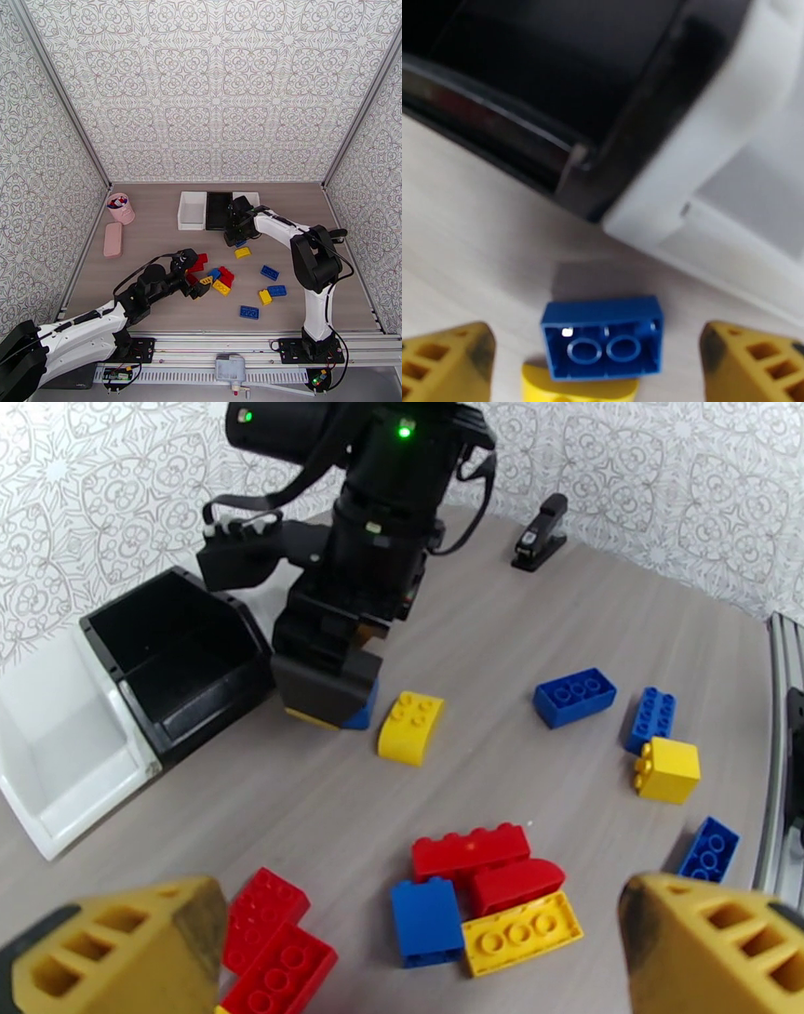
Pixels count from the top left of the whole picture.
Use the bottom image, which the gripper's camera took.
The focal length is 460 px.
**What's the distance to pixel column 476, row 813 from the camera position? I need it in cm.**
28.4 centimeters

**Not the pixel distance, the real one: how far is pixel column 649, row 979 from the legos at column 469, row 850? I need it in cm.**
16.3 centimeters

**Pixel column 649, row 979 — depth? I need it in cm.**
7.1 centimeters

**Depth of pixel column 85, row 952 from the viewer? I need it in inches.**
1.9 inches

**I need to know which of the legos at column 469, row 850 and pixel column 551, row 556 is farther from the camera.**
Pixel column 551, row 556

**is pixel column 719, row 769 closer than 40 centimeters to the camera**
Yep

